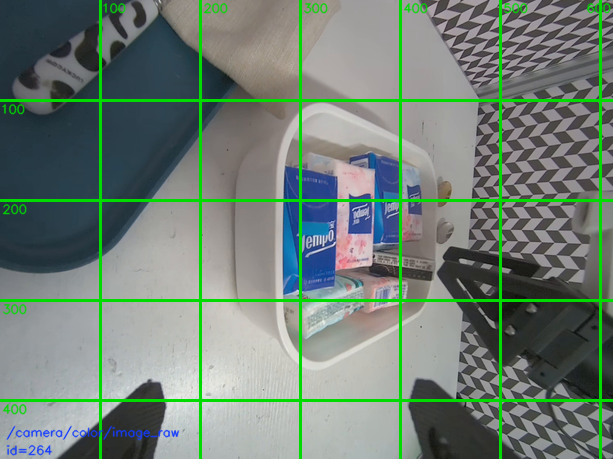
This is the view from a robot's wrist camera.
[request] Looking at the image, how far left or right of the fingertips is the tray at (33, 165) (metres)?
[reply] left 0.112
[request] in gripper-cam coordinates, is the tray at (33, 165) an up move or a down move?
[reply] up
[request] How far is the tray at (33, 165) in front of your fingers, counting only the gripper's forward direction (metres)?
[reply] 0.065
